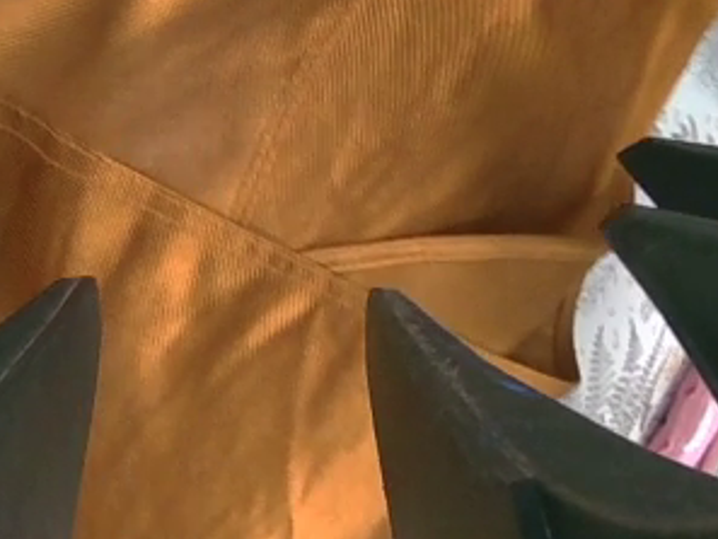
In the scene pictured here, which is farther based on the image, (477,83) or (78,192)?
(477,83)

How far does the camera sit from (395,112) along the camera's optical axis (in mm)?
256

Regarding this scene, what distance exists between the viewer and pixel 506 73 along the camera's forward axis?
28.8 centimetres

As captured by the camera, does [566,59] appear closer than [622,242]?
No

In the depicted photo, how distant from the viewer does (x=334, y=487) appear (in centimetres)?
30.4

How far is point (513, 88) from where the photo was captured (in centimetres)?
29.4

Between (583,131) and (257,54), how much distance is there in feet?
0.555

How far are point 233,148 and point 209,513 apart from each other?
106mm

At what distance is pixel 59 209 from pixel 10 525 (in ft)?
0.292

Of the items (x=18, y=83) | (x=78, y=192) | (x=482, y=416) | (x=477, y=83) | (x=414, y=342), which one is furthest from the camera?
(x=477, y=83)

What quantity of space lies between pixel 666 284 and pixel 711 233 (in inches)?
0.75

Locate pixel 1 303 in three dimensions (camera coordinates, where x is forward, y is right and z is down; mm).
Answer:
(166, -64, 6)

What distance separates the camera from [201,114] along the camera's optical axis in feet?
0.649

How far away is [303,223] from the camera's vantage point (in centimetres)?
24.6

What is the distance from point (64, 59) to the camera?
155 millimetres

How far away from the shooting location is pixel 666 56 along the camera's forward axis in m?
0.360

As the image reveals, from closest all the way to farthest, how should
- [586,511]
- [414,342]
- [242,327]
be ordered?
[586,511] < [414,342] < [242,327]

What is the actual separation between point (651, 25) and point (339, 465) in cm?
18.8

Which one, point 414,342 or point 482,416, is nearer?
point 482,416

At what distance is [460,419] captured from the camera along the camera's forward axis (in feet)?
0.307

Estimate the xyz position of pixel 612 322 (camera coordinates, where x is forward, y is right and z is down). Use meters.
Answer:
(0.434, 0.109, 0.022)

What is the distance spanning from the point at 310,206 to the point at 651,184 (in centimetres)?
12.8

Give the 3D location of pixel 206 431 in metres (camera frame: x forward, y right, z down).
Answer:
(0.245, -0.040, 0.041)
